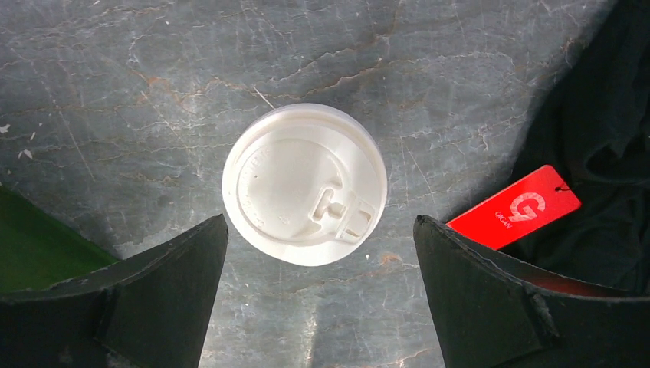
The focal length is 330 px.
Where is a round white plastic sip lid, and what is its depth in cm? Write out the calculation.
Location: (305, 183)
Edges: (248, 127), (363, 242)
Span in the image = √((363 - 248)² + (242 - 127)²) = 163 px
Physical span ≈ 8.5 cm
Distance from the camera = focal length × physical span / span in the image = 330 × 8.5 / 163 = 17.2 cm
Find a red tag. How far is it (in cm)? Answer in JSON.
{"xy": [538, 199], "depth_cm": 27.3}
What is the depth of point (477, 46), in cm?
25.7
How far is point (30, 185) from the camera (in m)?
0.289
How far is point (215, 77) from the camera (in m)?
0.261
